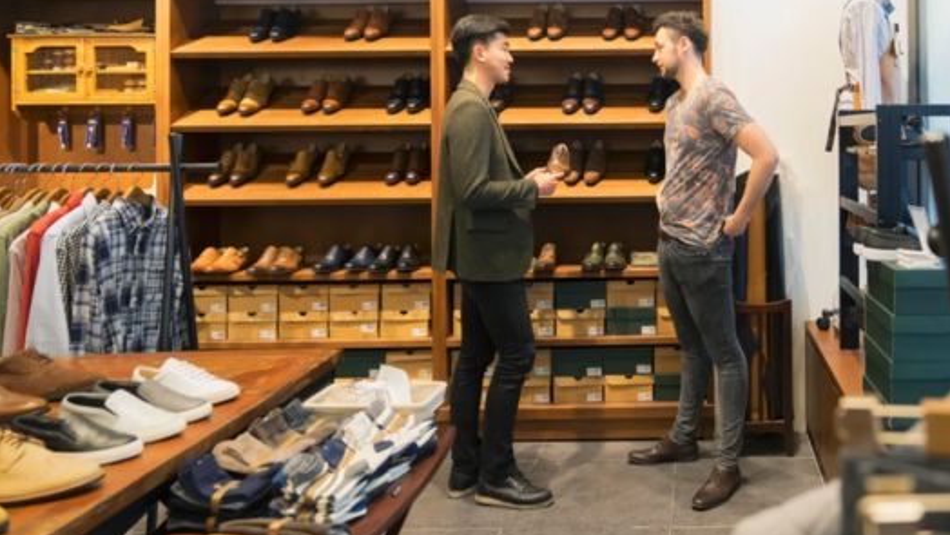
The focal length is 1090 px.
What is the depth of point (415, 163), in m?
4.86
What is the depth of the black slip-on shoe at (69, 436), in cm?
187.6
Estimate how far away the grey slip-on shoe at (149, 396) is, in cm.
218.2
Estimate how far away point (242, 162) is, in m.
4.93
